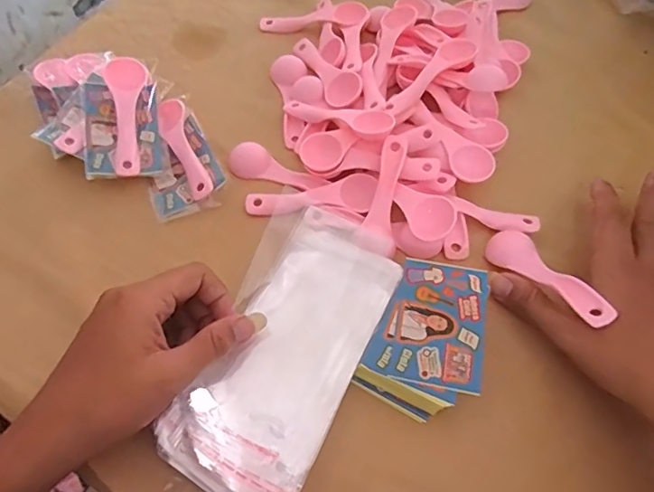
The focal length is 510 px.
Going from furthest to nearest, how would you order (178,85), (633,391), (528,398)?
(178,85)
(528,398)
(633,391)

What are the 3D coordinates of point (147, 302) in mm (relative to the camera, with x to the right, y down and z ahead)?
(-109, 34, 311)

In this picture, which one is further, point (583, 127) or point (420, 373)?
point (583, 127)

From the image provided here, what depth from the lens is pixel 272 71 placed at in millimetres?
499

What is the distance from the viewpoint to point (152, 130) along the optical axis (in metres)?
0.45

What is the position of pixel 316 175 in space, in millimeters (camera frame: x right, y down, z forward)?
(-9, -59, 434)

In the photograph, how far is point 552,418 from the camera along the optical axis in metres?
0.34

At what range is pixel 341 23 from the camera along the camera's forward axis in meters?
0.53

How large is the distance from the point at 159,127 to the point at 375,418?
1.003 ft

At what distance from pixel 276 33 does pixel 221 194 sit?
0.22 m

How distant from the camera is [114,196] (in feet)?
1.41

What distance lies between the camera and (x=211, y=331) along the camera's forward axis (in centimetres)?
32.7

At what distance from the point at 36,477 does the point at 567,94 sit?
52.8cm

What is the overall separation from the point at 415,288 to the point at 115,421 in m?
0.21

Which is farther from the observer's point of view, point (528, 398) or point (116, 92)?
point (116, 92)

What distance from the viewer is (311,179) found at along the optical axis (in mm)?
435

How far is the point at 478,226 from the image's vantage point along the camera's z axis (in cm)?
40.8

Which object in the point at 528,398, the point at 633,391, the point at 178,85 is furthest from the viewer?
the point at 178,85

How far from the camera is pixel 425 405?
337mm

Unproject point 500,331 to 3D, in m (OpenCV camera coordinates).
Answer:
(0.126, 0.062, 0.371)

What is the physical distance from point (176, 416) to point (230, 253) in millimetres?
140

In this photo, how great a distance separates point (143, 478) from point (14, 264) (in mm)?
204

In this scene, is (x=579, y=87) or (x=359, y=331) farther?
(x=579, y=87)
